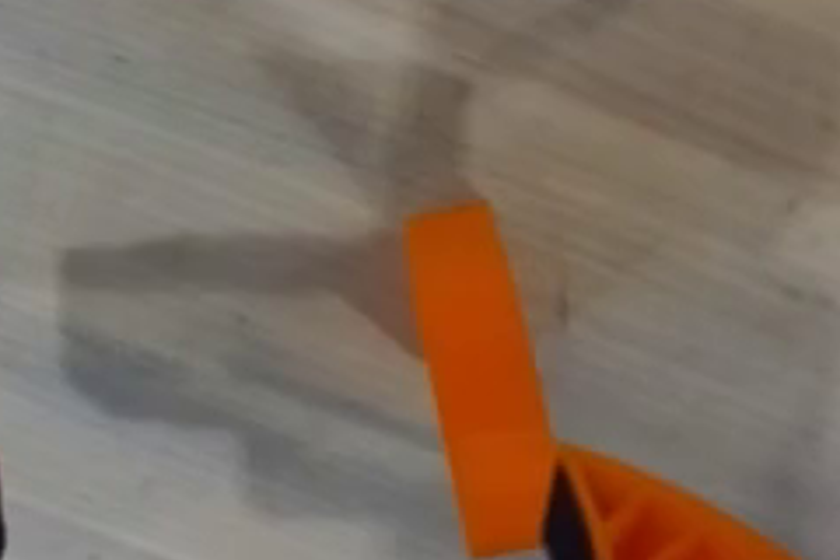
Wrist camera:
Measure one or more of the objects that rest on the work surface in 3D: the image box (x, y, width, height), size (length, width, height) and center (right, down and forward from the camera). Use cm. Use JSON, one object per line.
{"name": "orange rectangular block", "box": [402, 203, 154, 353], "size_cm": [4.2, 2.0, 8.9], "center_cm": [1.0, 1.5, 26.8]}

